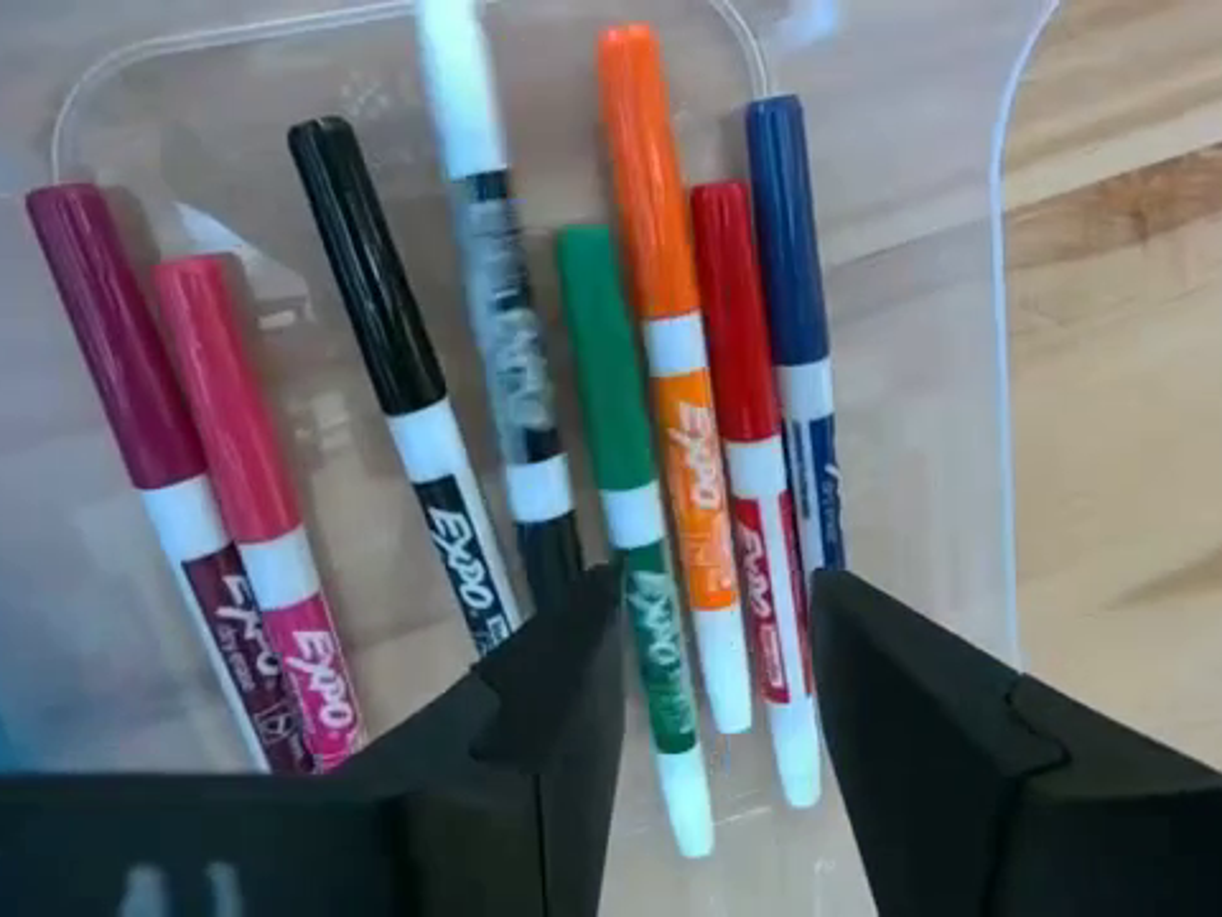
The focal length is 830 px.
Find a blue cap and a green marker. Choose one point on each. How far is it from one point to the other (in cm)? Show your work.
Blue cap: pixel (777, 136), depth ≈ 14.1 cm
Green marker: pixel (594, 304), depth ≈ 14.5 cm
Difference across the image ≈ 4.3 cm
Depth difference = 14.5 - 14.1 = 0.4 cm
Total distance = √(difference across the image² + depth difference²) = √(4.3² + 0.4²) = 4.3 cm
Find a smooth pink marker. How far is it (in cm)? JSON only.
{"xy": [210, 355], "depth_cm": 13.0}
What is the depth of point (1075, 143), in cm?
16.9
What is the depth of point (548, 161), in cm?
14.5
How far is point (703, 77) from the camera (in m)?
0.147
